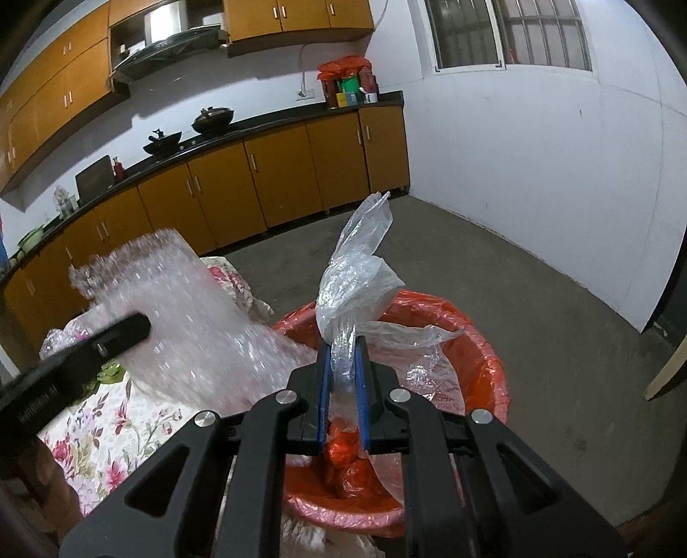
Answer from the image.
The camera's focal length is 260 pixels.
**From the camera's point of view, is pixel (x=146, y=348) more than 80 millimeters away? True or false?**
true

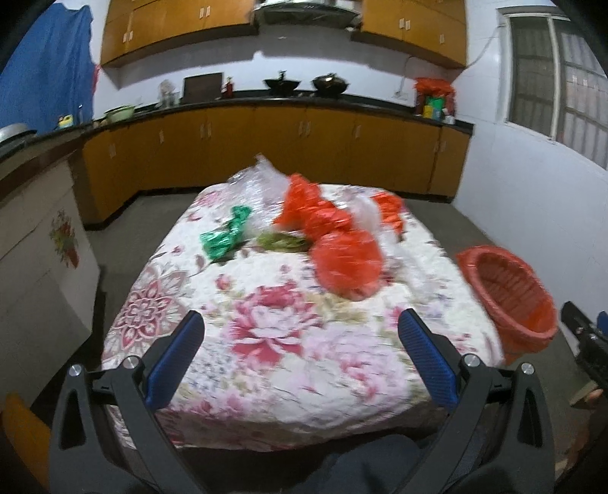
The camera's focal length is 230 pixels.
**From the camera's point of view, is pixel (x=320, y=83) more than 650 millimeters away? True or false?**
true

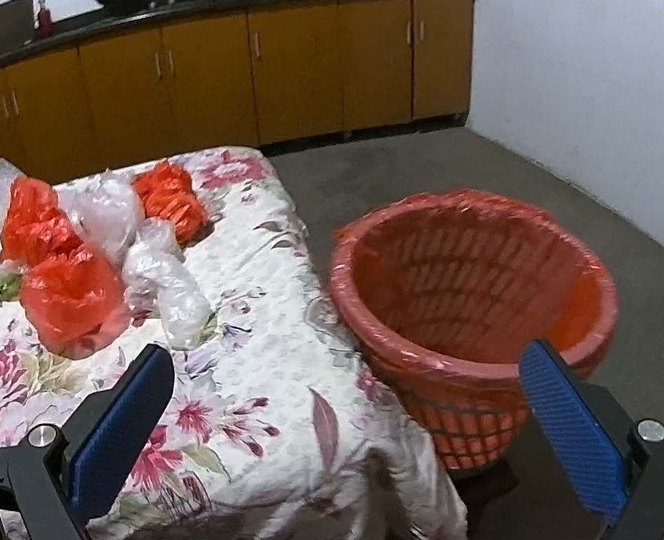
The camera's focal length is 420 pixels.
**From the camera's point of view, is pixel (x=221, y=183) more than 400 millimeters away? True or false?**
true

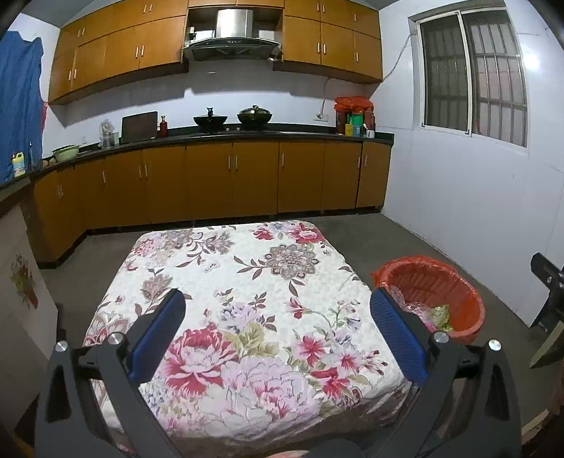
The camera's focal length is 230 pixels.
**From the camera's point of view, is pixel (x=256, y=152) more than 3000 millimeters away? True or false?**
false

